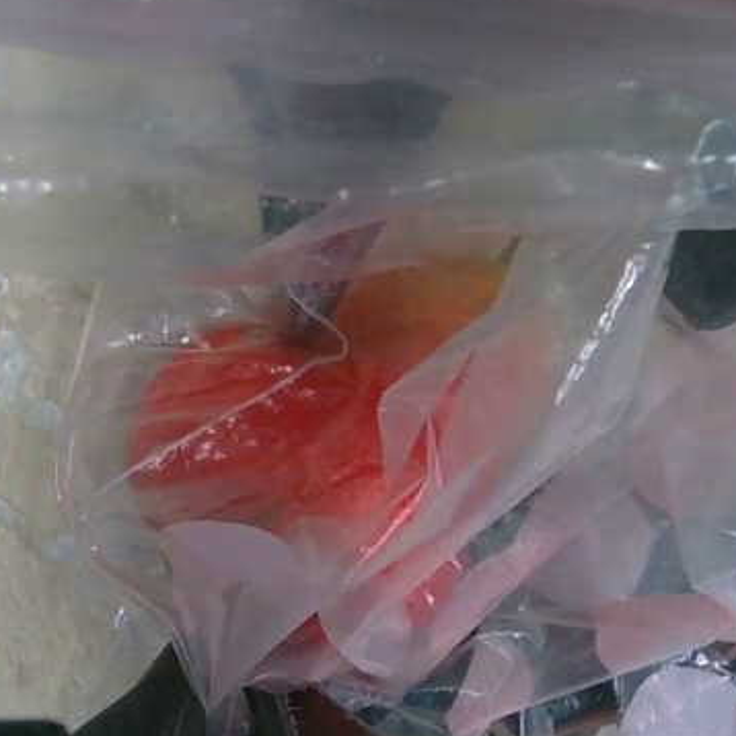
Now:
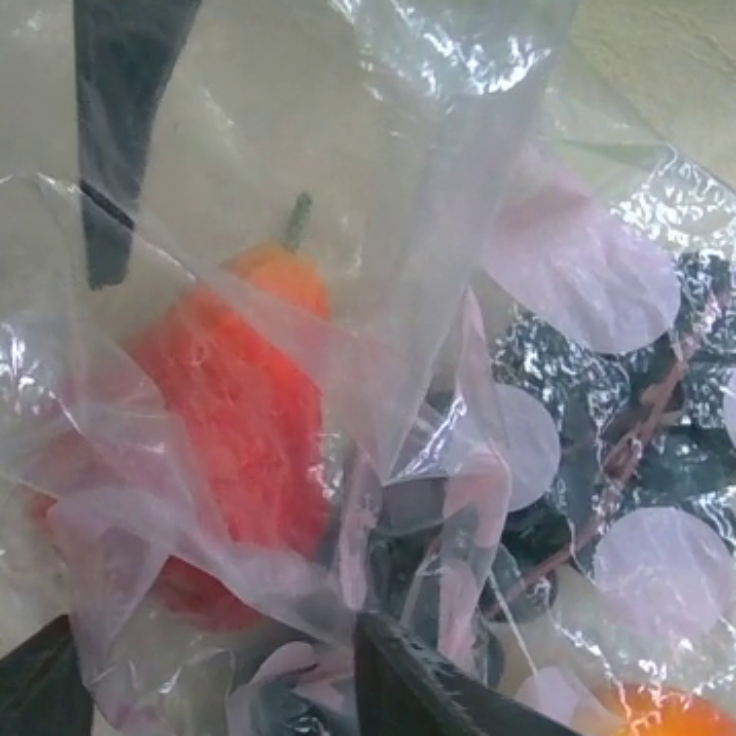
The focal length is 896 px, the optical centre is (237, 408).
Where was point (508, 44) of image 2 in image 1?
out of view
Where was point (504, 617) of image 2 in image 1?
out of view
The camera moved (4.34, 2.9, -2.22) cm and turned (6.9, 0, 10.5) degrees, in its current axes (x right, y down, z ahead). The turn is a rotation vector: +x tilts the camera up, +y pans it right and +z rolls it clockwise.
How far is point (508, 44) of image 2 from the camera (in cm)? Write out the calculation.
Same point in image 1: out of view, so can't triangulate
Depth by eye ≈ 21.8 cm
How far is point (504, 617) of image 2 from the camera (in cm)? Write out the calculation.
Same point in image 1: out of view, so can't triangulate
Depth by eye ≈ 17.1 cm
